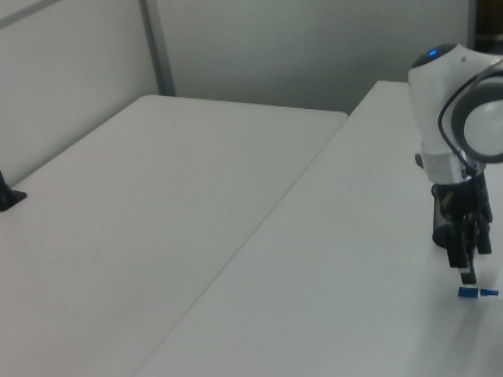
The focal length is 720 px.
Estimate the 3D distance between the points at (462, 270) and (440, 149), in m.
0.194
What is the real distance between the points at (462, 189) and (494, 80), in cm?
18.5
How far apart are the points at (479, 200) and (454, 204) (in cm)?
3.7
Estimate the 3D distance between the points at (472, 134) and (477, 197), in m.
0.177
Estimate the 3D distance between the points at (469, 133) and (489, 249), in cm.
31.9
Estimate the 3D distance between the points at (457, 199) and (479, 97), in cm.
20.4
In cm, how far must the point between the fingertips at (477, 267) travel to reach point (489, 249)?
4.4
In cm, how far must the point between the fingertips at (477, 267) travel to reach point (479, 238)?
5.1
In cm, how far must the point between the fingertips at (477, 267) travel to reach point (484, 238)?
5.1
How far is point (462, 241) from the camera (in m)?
1.055
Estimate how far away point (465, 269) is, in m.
1.096
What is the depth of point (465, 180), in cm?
104.9
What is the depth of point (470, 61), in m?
0.964
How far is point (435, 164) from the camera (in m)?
1.033
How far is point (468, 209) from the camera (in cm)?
106.2
